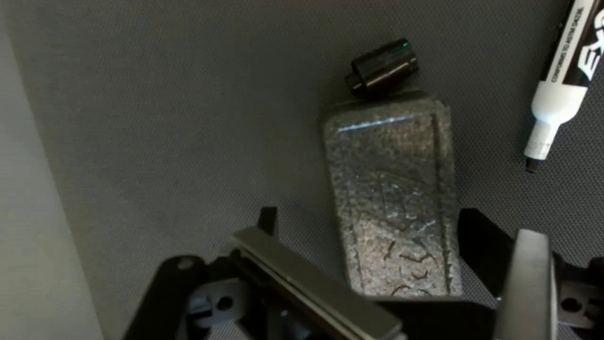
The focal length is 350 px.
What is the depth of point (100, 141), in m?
0.175
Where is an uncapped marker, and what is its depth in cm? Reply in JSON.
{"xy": [561, 103], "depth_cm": 14.0}
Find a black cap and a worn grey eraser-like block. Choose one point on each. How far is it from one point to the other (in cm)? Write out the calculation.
Black cap: at (385, 66), depth ≈ 14.4 cm
Worn grey eraser-like block: at (392, 189), depth ≈ 13.8 cm
Offset in the image plane ≈ 5.1 cm
Depth offset = 14.4 - 13.8 = 0.6 cm
Distance = √(offset in the image plane² + depth offset²) = √(5.1² + 0.6²) = 5.1 cm
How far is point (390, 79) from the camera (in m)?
0.145
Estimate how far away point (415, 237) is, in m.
0.144
